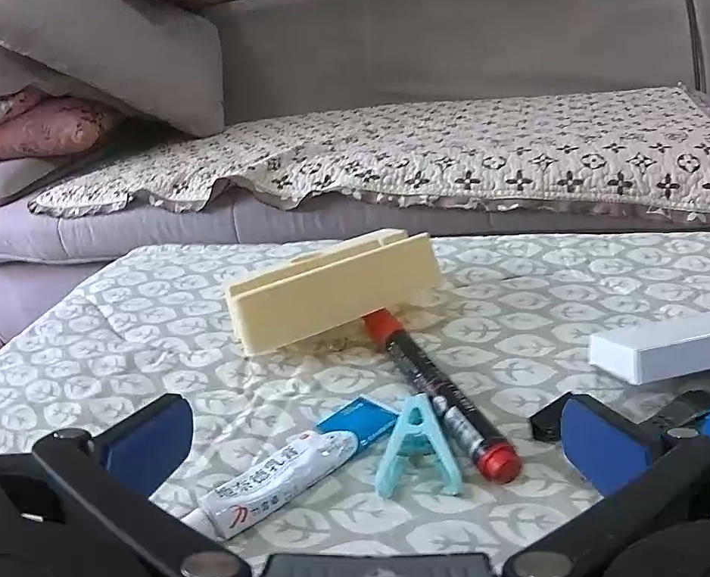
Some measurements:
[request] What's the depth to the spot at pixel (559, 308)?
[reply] 22.5cm
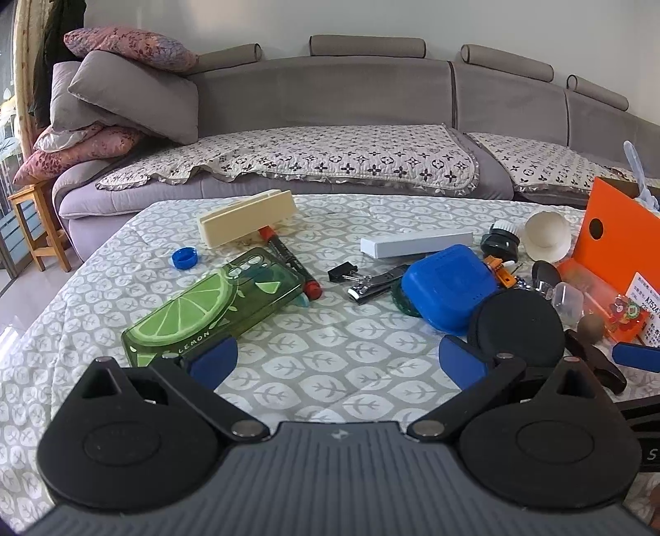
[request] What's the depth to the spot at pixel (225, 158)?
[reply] 62.6cm
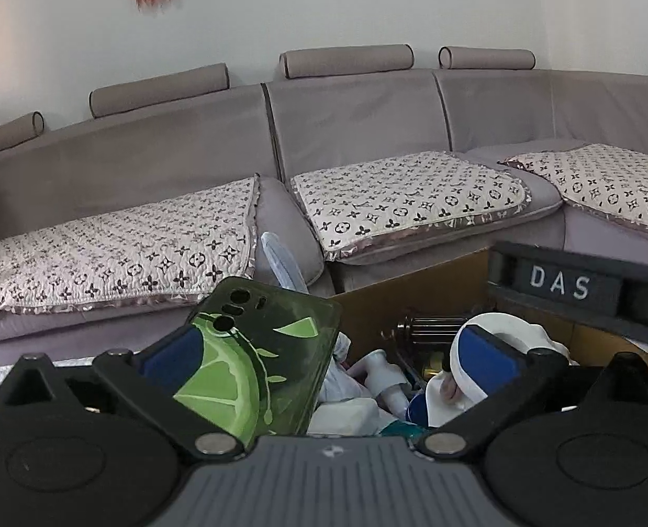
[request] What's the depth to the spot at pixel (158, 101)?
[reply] 98.3cm
